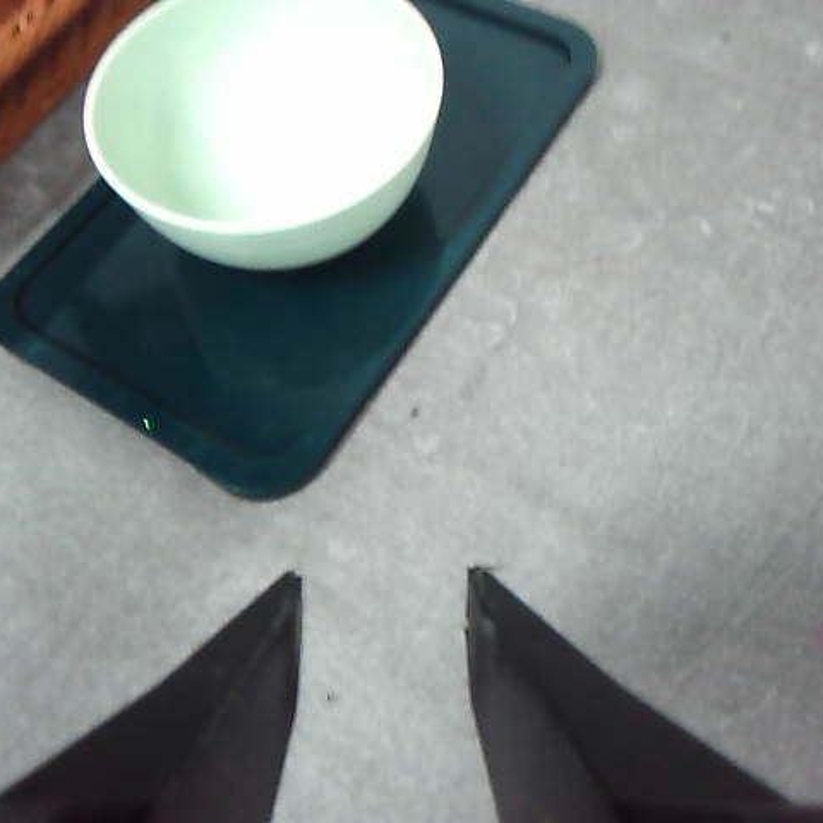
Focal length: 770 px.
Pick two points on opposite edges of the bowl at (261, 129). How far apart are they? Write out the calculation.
True span ≈ 12.2 cm
Edges: (86, 134), (431, 134)
Span in pixels = 431 - 86 = 345 px
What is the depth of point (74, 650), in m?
0.269
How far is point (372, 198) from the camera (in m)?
0.268
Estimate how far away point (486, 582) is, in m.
0.120
